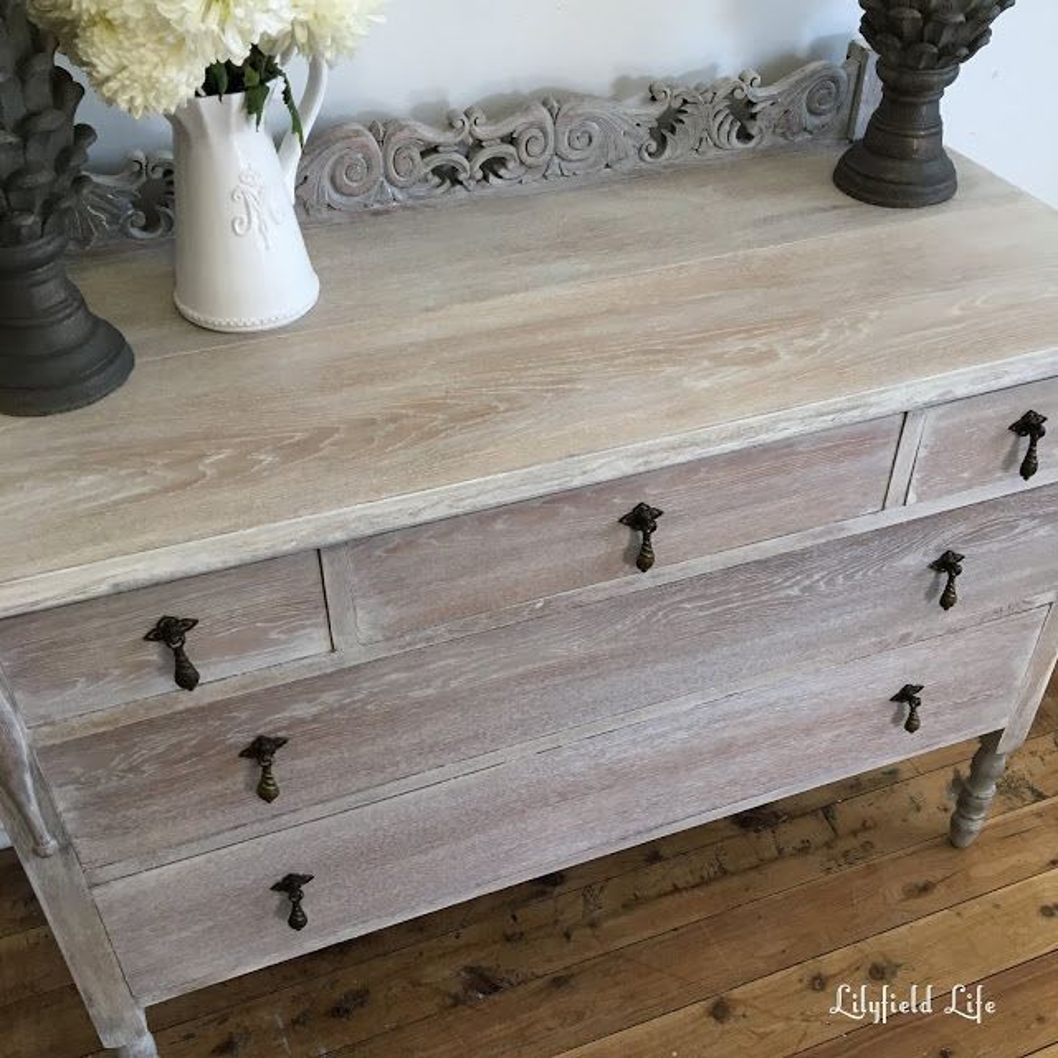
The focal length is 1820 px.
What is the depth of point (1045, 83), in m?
2.275
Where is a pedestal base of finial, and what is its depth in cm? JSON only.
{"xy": [903, 144], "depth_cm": 195.3}
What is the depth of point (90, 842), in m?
1.719
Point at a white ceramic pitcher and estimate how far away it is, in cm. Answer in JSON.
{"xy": [240, 214], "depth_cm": 169.6}
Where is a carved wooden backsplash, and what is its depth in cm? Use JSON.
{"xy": [518, 149], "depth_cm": 197.4}
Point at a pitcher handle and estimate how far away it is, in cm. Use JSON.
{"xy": [306, 121], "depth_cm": 171.7}
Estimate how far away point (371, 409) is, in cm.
166.7
